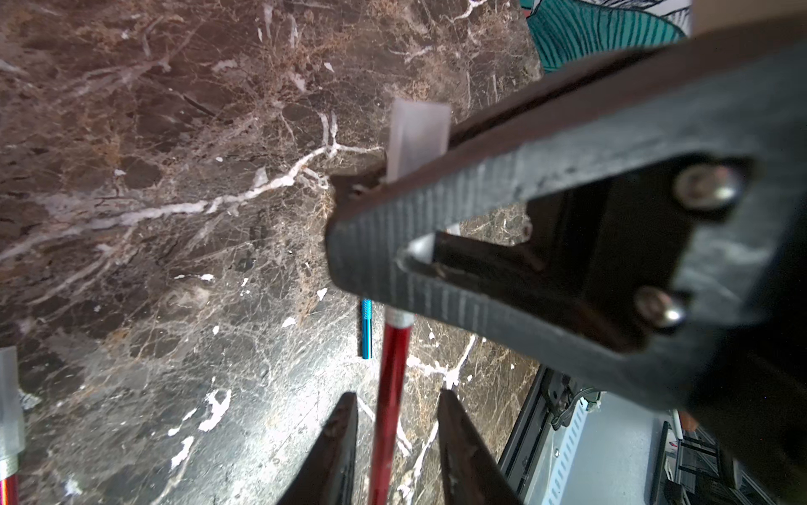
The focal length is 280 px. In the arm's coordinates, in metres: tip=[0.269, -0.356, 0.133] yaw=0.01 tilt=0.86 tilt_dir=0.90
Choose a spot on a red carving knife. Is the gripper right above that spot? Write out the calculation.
Red carving knife: pixel (391, 371)
Where the gripper would land: (293, 351)
Gap right in the image ≈ -0.012 m (measured in the arm's xy plane; from this camera angle, the point appears right of the landing spot)
Gap up in the image ≈ 0.014 m (measured in the arm's xy plane; from this camera angle, the point appears below the landing spot)
Image right, in the arm's axes = (cos(yaw), sin(yaw)) = (cos(0.01), sin(0.01)) = (1.000, 0.010)
Image up, in the arm's axes = (-sin(yaw), cos(yaw)) = (-0.010, 1.000)
Move = gap right × image right + gap up × image up = -0.012 × (1.000, 0.010) + 0.014 × (-0.010, 1.000) = (-0.012, 0.014) m
Target = tip + move = (0.269, -0.356) + (-0.012, 0.014) = (0.257, -0.342) m
Distance to move = √((-0.012)² + 0.014²) = 0.018 m
Lined up (within 0.02 m)? 0.018 < 0.02, so yes
